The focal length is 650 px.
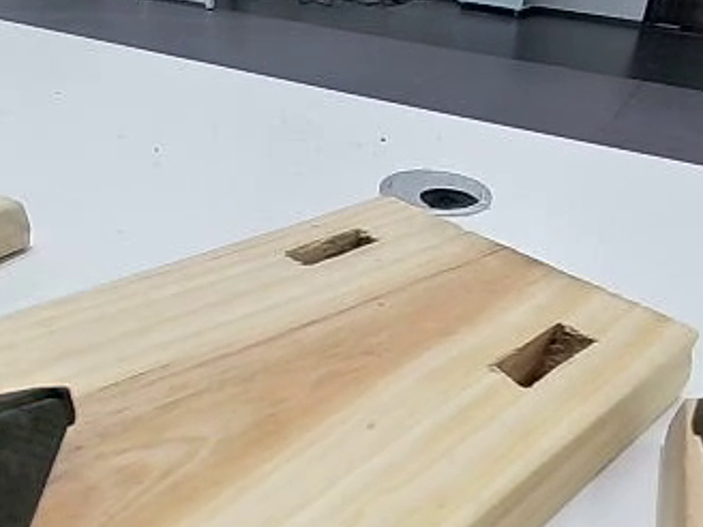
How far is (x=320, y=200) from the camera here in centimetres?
31.6

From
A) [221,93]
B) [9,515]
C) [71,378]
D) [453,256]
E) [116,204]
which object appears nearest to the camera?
[9,515]

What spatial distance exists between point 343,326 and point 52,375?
76mm

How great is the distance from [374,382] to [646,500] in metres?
0.08

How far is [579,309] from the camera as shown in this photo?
0.657ft

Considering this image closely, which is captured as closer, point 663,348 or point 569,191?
point 663,348

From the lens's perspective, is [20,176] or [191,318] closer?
[191,318]

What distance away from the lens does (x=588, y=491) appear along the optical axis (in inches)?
6.28

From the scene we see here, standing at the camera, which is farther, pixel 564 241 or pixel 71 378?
pixel 564 241

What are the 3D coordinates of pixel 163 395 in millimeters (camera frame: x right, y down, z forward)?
(-45, 32, 156)

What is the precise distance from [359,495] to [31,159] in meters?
0.28

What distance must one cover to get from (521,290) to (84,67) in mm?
392

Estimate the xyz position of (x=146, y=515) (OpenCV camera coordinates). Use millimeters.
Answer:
(-40, 49, 124)

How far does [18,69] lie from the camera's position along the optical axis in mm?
474

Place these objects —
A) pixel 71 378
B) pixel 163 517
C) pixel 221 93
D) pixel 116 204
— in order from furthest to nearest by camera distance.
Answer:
pixel 221 93 > pixel 116 204 > pixel 71 378 > pixel 163 517

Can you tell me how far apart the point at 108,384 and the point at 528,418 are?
0.341 feet

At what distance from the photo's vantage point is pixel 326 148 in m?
0.38

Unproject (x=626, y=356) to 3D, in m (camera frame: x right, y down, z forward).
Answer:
(0.079, 0.026, 0.180)

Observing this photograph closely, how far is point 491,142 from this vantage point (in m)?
0.40

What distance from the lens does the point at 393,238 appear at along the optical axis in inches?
9.43

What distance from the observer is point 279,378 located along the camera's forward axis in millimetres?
165

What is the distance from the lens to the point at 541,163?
37.7cm

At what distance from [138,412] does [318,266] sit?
0.08m
